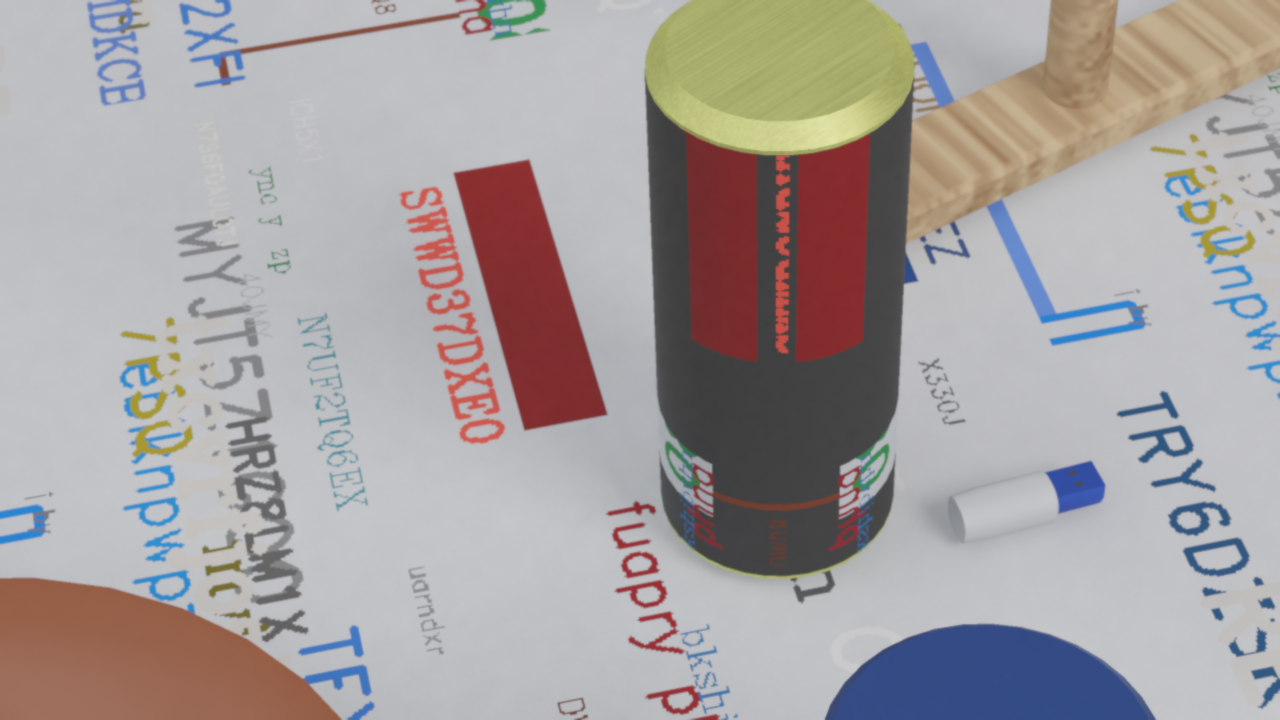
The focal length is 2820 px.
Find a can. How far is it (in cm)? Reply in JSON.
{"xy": [778, 275], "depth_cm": 56.0}
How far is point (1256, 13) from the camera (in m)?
0.747
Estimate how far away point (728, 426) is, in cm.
59.4
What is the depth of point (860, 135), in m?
0.540
